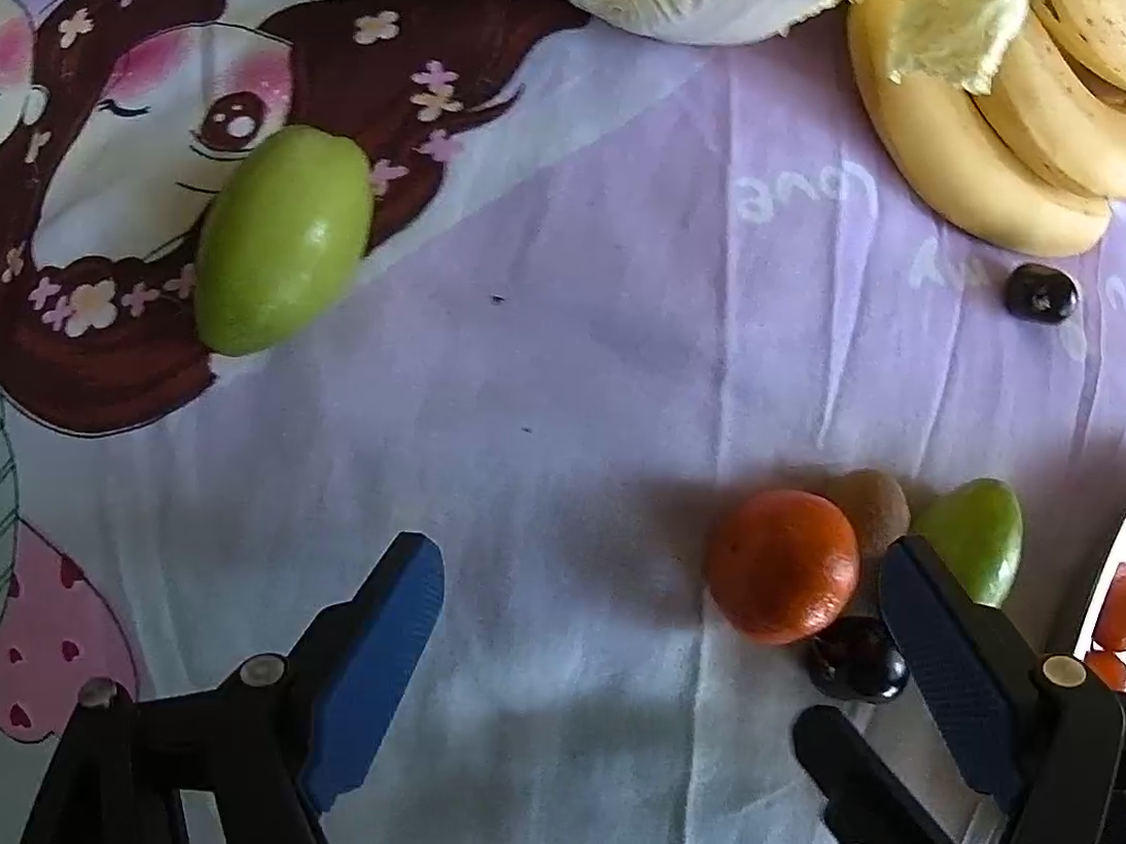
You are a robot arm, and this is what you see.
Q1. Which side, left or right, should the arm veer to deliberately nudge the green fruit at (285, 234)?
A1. left

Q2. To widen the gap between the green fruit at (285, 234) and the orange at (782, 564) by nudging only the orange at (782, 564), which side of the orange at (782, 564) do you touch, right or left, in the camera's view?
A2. left

